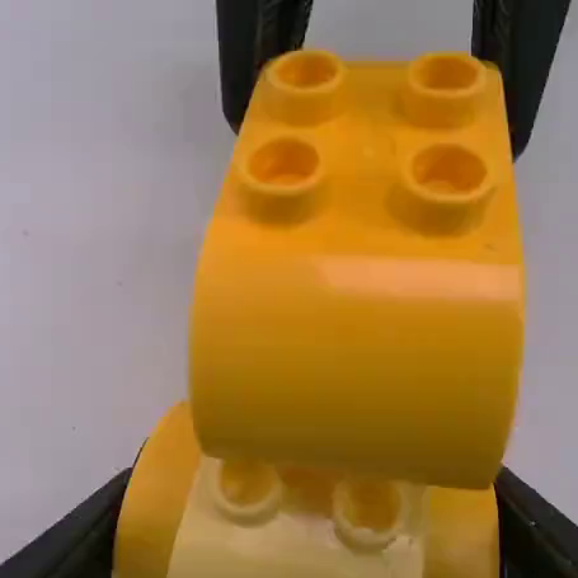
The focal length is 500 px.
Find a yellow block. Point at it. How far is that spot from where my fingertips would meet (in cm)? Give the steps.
Where the fingertips would meet: pixel (308, 489), depth ~ 9.5 cm
Yellow block: pixel (358, 310), depth ~ 4.8 cm
Forward = object depth - fingertip depth = 4.8 - 9.5 = -4.7 cm
Right of the fingertips ~ 0.5 cm
Down from the fingertips ~ -3.4 cm
Distance = sqrt(forward**2 + right**2 + down**2) = sqrt((-4.7)**2 + 0.5**2 + (-3.4)**2) = 5.8 cm
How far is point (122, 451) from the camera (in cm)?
11.1
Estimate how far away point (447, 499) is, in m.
0.068
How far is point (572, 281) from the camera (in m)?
0.135
